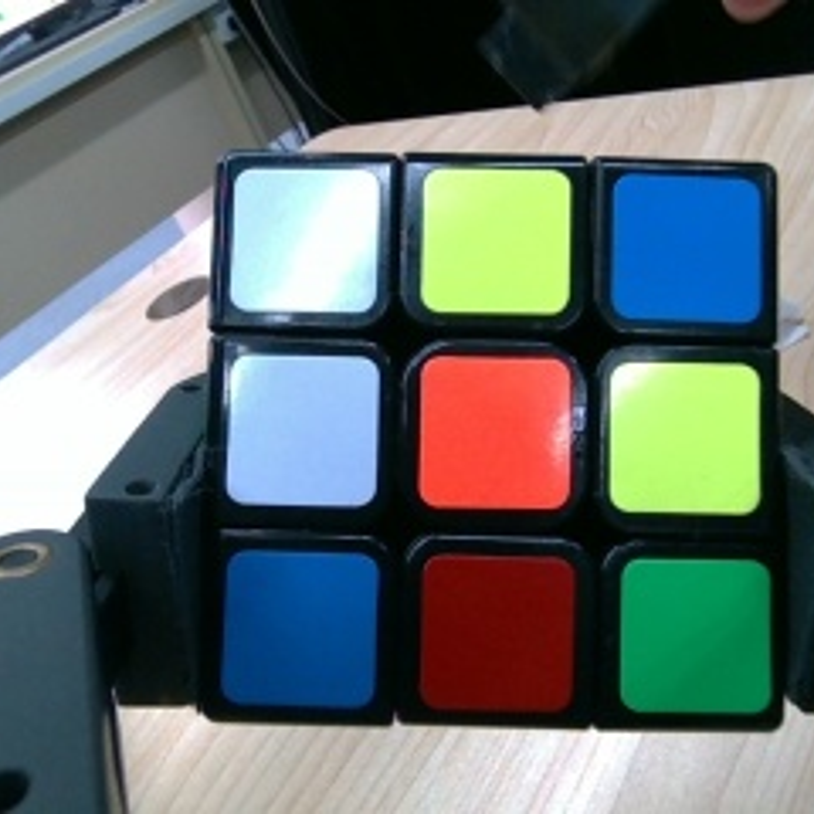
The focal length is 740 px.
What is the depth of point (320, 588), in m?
0.08
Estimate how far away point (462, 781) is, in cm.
18.4
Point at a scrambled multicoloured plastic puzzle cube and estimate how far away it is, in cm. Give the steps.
Position in the image: (496, 544)
Edges: (213, 434), (776, 446)
Apparent size = √((776 − 213)² + (446 − 434)²) = 563 px
Actual size ≈ 6.2 cm
Distance = focal length × actual size / apparent size = 740 × 6.2 / 563 = 8.1 cm
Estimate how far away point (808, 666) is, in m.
0.07
